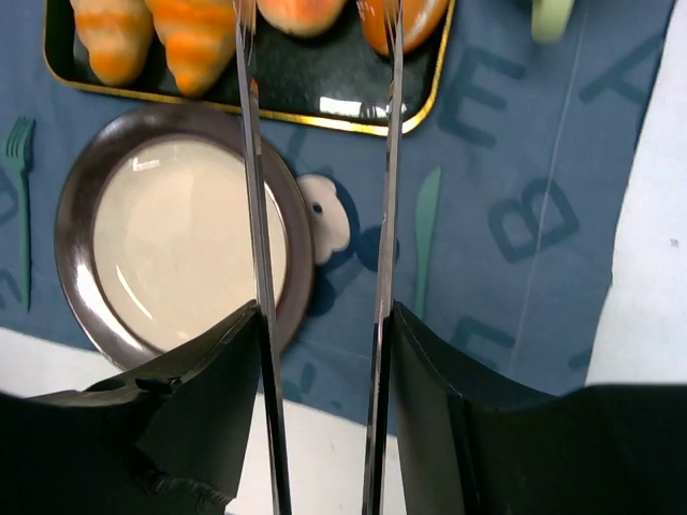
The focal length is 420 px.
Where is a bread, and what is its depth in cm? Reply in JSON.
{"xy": [113, 27], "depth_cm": 30.4}
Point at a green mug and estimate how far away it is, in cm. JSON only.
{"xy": [559, 16], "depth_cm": 20.1}
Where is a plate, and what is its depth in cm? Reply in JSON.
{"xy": [154, 252], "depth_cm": 34.6}
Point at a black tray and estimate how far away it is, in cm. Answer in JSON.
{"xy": [327, 81], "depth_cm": 30.2}
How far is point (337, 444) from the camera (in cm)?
34.2
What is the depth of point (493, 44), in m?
0.27
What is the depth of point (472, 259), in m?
0.29
